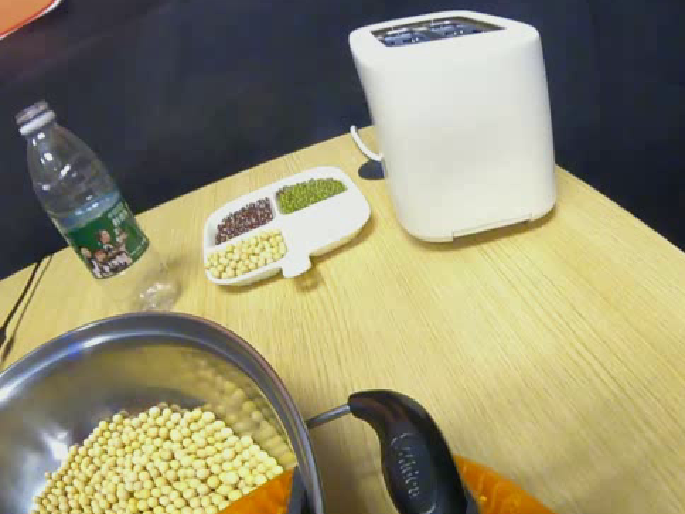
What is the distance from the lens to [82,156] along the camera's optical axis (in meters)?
0.307

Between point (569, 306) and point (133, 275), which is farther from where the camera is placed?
point (133, 275)

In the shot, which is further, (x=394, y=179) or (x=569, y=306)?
(x=394, y=179)

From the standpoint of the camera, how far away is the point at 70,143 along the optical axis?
0.982ft

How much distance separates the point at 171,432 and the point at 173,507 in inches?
2.06

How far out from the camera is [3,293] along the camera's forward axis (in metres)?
0.555

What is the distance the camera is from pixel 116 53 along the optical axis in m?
0.531

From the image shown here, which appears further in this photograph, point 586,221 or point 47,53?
point 47,53

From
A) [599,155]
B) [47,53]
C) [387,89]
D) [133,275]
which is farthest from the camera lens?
[599,155]

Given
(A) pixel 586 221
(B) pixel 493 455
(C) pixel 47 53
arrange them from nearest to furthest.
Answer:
1. (B) pixel 493 455
2. (A) pixel 586 221
3. (C) pixel 47 53

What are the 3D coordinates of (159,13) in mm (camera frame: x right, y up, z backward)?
(-263, 389, -516)

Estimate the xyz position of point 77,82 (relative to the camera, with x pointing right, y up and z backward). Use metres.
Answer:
(-0.391, 0.288, -0.534)

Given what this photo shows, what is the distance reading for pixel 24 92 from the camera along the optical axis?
20.00 inches

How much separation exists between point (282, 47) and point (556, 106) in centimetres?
45.8

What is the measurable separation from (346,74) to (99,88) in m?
0.370

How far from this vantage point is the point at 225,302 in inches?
14.62

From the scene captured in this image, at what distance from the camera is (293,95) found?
63.3cm

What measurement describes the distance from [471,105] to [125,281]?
312 mm

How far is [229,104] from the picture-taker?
62.0 centimetres

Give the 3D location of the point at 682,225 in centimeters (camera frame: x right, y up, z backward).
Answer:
(58.9, 6.4, -62.4)

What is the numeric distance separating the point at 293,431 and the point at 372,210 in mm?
299

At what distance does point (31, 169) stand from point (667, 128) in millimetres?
820

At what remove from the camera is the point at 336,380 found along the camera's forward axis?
0.265 m
